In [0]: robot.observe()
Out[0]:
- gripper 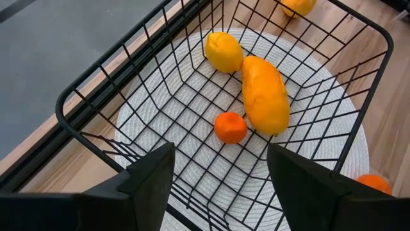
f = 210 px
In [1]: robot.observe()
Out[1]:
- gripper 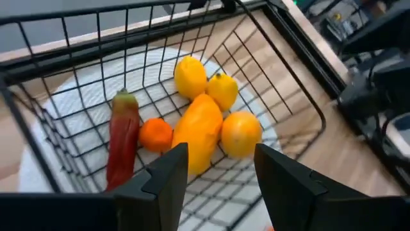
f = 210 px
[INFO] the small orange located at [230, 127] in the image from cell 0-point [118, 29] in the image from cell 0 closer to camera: The small orange located at [230, 127] in the image from cell 0.
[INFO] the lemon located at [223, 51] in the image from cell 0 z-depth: 29.7 centimetres.
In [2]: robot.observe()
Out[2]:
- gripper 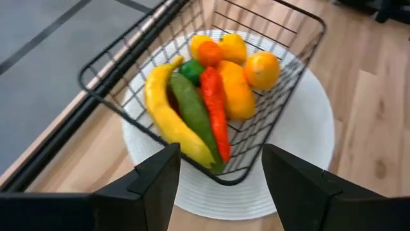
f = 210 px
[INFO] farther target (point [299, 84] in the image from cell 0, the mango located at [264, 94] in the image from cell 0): Point [299, 84] in the image from cell 0.
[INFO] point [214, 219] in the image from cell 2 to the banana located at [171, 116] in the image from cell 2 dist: 16.0 centimetres.
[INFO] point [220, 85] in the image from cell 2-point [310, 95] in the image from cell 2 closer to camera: Point [220, 85] in the image from cell 2.
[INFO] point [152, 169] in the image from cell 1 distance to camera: 7.5 centimetres.
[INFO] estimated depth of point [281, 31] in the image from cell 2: 46.8 centimetres.
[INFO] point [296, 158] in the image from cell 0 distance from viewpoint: 8.6 centimetres.
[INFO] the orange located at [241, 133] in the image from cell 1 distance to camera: 27.0 centimetres.
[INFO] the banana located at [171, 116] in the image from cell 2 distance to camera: 30.3 centimetres.
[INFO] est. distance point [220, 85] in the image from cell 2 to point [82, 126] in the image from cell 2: 24.0 centimetres.
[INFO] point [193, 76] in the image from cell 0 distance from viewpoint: 32.5 centimetres.
